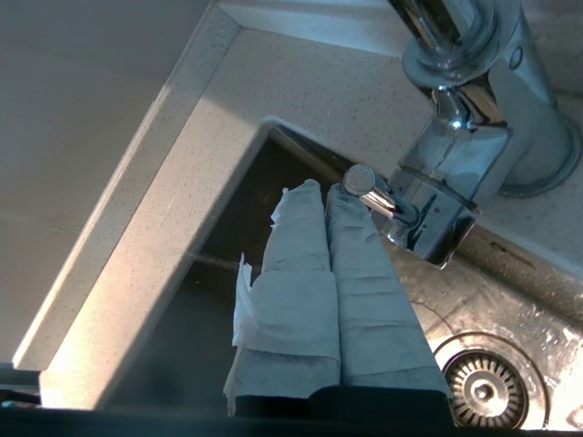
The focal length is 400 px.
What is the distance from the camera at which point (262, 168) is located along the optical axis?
45.8cm

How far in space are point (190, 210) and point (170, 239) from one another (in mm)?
45

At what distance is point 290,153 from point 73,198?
321mm

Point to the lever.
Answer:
[374, 189]

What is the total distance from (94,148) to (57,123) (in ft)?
0.18

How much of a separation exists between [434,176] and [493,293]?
0.28 m

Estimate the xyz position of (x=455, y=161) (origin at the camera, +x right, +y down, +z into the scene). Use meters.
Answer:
(0.083, -0.029, 0.203)

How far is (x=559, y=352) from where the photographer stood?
1.229ft

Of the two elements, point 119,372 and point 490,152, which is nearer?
point 490,152

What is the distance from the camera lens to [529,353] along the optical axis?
15.35 inches

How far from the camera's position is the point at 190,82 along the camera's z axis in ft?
1.79

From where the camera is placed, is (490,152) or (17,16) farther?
(17,16)

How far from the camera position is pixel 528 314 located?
400 millimetres

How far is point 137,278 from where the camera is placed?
1.612 ft

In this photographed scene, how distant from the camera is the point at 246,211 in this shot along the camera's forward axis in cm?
46.9

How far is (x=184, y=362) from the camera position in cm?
50.2

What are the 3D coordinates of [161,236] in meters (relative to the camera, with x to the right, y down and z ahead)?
(-0.165, 0.022, 0.492)
